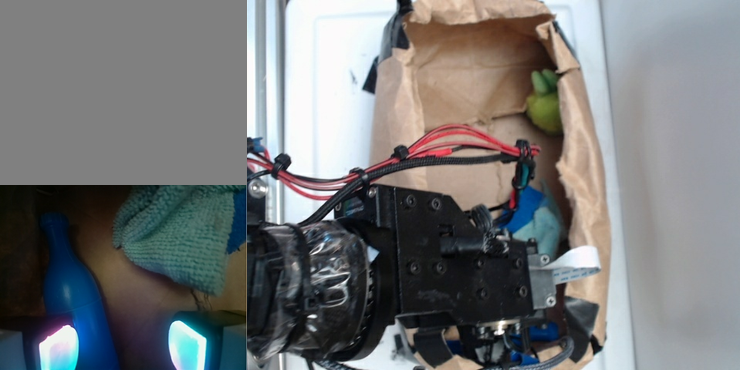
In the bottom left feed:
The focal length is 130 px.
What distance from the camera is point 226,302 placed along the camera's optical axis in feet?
0.277

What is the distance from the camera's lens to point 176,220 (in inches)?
2.55

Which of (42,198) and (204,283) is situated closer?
(204,283)

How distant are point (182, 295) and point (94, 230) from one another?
85 mm

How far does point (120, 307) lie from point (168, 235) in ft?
0.204

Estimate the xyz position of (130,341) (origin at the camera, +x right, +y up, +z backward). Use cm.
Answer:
(1.0, -5.0, -9.9)

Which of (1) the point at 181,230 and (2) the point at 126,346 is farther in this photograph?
(2) the point at 126,346

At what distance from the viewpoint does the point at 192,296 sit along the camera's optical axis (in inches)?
3.52

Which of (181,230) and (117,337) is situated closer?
(181,230)

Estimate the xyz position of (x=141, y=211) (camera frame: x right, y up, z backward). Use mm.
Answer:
(12, 35, -65)

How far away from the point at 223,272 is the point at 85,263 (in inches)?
3.59

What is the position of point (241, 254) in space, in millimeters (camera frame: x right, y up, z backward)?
(89, 18, -82)

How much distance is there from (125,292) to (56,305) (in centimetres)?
4.9

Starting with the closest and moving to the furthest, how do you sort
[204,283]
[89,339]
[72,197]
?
1. [204,283]
2. [89,339]
3. [72,197]

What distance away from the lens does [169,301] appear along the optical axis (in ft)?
0.305

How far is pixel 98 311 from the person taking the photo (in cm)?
8.1

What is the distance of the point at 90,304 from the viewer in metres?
0.079

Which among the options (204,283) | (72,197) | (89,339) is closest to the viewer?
(204,283)

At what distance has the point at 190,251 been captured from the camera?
5.5 cm

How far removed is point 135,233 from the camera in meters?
0.069

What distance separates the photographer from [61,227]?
87 mm

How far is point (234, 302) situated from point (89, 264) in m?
0.112

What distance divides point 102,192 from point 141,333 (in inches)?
4.66
